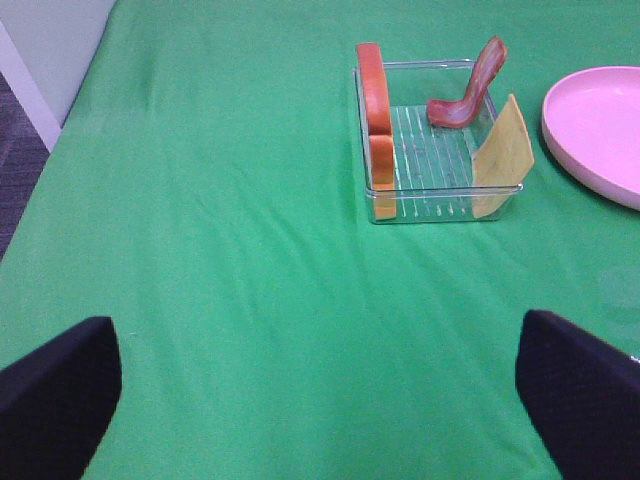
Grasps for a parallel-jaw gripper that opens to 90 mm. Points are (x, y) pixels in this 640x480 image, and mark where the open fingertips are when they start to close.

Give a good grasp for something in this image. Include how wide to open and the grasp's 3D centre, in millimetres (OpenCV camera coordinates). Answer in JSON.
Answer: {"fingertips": [[354, 126], [400, 130]], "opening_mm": 37, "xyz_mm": [48, -73, 403]}

